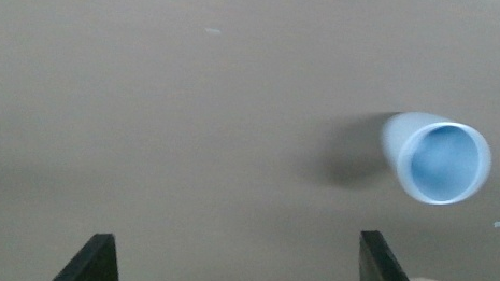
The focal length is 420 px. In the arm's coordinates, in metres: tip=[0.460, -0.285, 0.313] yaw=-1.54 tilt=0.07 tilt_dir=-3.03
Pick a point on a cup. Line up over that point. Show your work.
Cup: pixel (440, 158)
Spot straight below the gripper: (255, 113)
Offset right in the image ≈ 0.200 m
Offset up in the image ≈ -0.047 m
Image right, in the arm's axes = (cos(yaw), sin(yaw)) = (cos(-1.54), sin(-1.54)) = (0.031, -1.000)
Image up, in the arm's axes = (-sin(yaw), cos(yaw)) = (1.000, 0.031)
Move = offset right * image right + offset up * image up = 0.200 * (0.031, -1.000) + (-0.047) * (1.000, 0.031) = (-0.041, -0.201) m
Goal = tip + move = (0.460, -0.285) + (-0.041, -0.201) = (0.419, -0.486) m
Length of the move = sqrt((-0.041)^2 + (-0.201)^2) = 0.205 m
Already lined up (within 0.02 m)? 0.205 >= 0.02, so no
